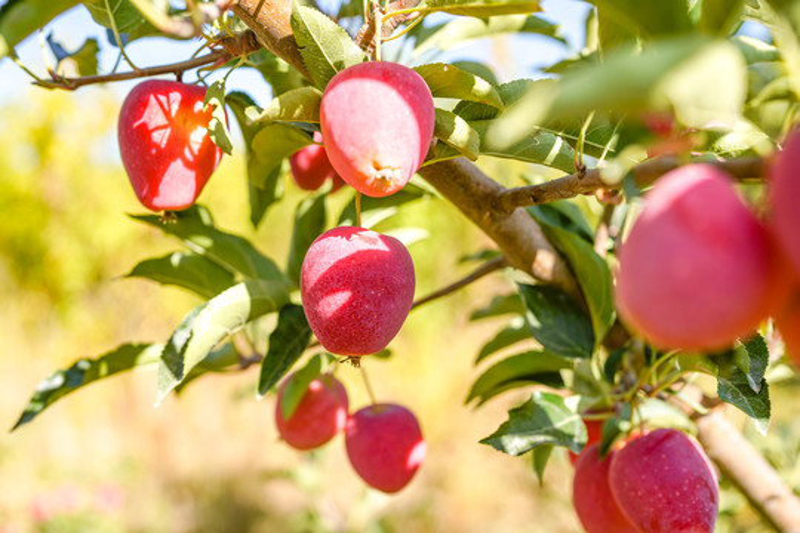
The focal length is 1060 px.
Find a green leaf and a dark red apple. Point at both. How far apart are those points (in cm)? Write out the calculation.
Green leaf: pixel (637, 86), depth ≈ 24.0 cm
Dark red apple: pixel (377, 125), depth ≈ 36.4 cm
Difference in the image plane ≈ 6.2 cm
Depth difference = 36.4 - 24.0 = 12.4 cm
Total distance = √(difference in the image plane² + depth difference²) = √(6.2² + 12.4²) = 13.9 cm
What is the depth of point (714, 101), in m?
0.249
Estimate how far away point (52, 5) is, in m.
0.350
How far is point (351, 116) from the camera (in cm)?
36.5
